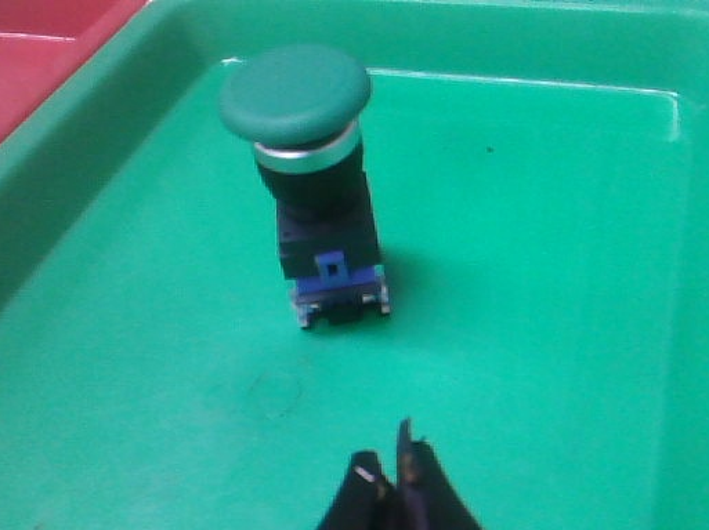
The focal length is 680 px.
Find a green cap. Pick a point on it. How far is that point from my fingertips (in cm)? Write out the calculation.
Where the fingertips would meet: at (398, 501), depth ≈ 11.7 cm
Green cap: at (295, 95), depth ≈ 16.4 cm
Ahead = object depth - fingertip depth = 16.4 - 11.7 = 4.7 cm
Right of the fingertips ≈ -2.4 cm
Down from the fingertips ≈ -8.5 cm
Total distance = √(ahead² + right² + down²) = √(4.7² + (-2.4)² + (-8.5)²) = 10.0 cm
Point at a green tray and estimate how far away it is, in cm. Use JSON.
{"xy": [577, 159], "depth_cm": 25.5}
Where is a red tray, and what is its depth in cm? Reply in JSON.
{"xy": [8, 51], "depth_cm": 36.0}
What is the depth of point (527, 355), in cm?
19.8
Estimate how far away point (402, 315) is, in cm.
21.4
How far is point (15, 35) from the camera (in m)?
0.368
